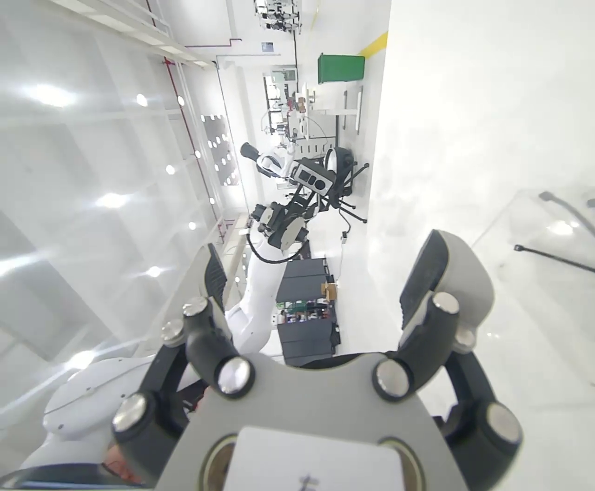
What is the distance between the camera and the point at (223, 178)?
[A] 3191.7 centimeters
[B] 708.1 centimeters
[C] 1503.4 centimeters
B

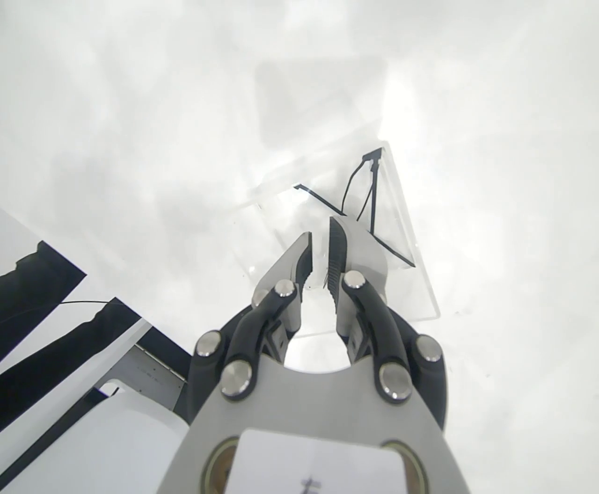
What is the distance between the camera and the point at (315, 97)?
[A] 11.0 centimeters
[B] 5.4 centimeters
A

